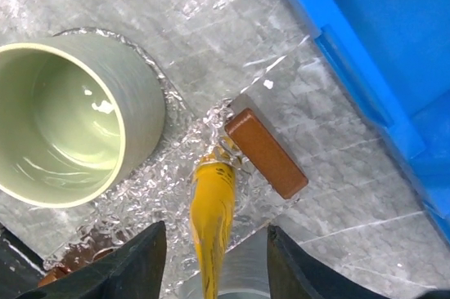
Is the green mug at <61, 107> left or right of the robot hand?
Left.
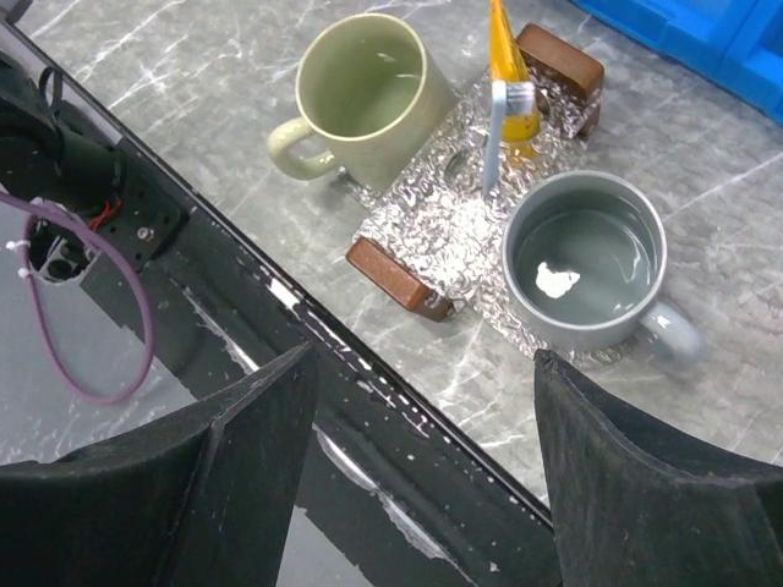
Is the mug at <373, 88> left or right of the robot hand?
Left.
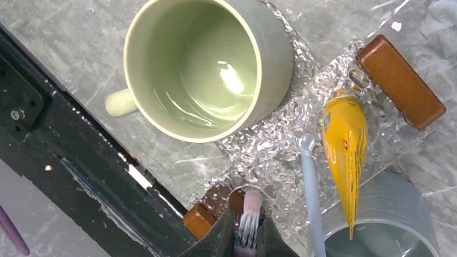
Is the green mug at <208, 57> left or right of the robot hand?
Left.
